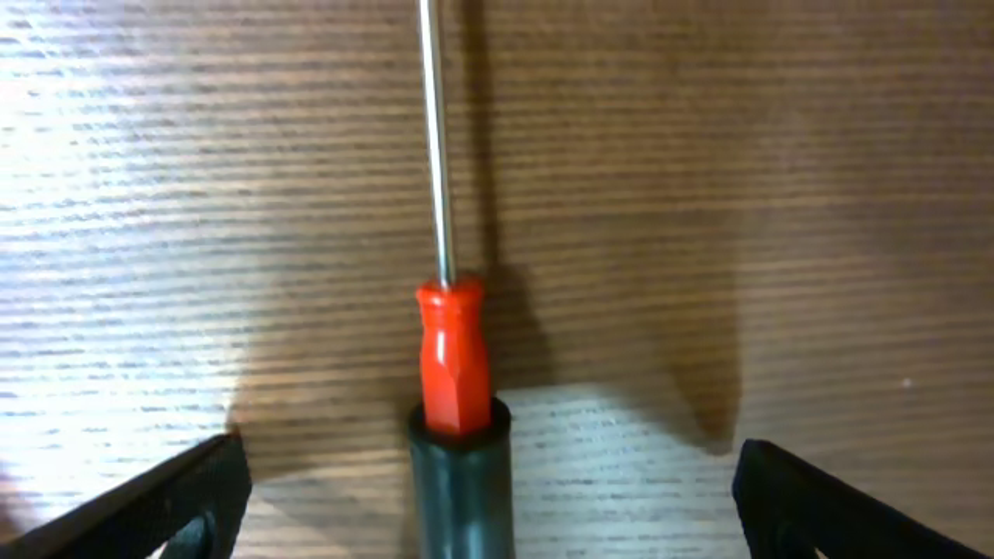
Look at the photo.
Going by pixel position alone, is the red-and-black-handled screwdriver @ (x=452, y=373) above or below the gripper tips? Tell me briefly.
In the frame, the red-and-black-handled screwdriver @ (x=452, y=373) is above the gripper tips.
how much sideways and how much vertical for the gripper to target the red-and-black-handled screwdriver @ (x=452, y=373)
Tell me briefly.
0.6 cm left and 2.5 cm up, roughly.
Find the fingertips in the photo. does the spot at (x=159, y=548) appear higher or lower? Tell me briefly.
In the photo, the spot at (x=159, y=548) appears lower than the fingertips.
